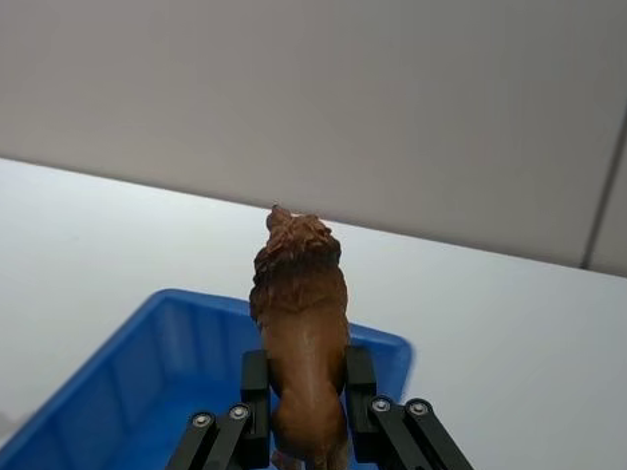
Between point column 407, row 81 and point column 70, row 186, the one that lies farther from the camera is point column 70, row 186.
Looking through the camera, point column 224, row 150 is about 61.5 centimetres away.
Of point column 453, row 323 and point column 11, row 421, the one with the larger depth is point column 453, row 323.
